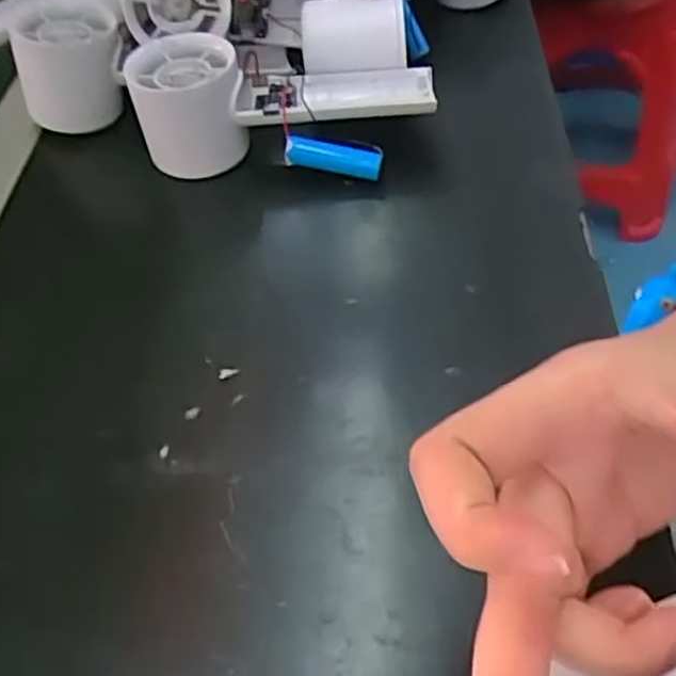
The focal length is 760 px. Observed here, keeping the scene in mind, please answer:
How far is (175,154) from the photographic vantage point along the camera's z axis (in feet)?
1.325

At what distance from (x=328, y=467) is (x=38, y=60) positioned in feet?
0.922

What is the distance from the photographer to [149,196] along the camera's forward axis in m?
0.428

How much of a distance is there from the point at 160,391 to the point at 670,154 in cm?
133.7

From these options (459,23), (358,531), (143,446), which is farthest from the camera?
(459,23)

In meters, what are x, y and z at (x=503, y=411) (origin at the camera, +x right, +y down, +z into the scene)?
(0.039, 0.017, 0.178)

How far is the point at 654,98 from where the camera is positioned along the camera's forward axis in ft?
4.271

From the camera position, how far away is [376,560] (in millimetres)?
263

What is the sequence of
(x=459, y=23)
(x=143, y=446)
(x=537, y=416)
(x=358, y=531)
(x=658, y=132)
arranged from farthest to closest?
1. (x=658, y=132)
2. (x=459, y=23)
3. (x=143, y=446)
4. (x=358, y=531)
5. (x=537, y=416)

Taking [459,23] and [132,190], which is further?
[459,23]

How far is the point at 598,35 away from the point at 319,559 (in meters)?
1.066

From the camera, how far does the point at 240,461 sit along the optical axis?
297 millimetres

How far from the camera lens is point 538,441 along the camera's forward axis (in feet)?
0.589

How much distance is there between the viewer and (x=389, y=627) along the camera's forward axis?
249 millimetres

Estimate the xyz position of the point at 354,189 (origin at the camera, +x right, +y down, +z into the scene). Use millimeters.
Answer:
(9, -79, 405)

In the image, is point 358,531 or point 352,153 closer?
point 358,531

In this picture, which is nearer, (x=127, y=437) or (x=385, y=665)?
(x=385, y=665)

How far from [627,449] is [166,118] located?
0.947 ft

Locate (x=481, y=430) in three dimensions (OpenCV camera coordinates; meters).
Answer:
(0.033, 0.021, 0.176)

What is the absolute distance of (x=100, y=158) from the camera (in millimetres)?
440

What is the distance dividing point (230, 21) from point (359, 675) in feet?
1.135

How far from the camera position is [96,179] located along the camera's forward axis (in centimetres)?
44.2

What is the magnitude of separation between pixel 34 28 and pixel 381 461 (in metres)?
0.310
